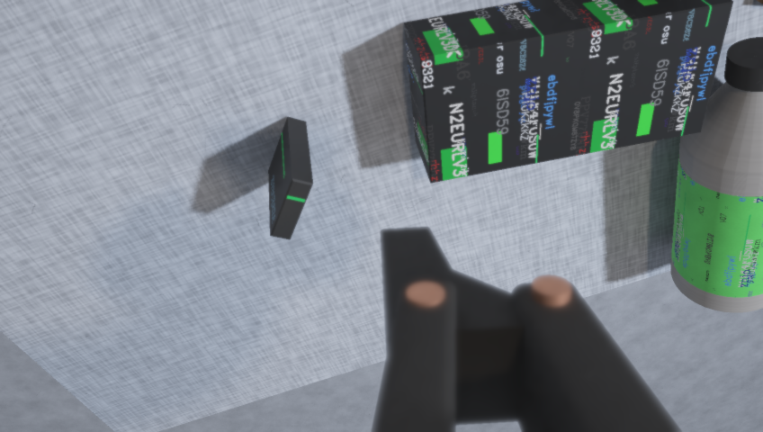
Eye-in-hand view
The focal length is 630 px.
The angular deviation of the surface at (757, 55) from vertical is 0 degrees.
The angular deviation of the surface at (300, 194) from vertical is 90 degrees.
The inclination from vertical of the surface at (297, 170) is 0 degrees.
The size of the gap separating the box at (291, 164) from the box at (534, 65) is 0.057 m.
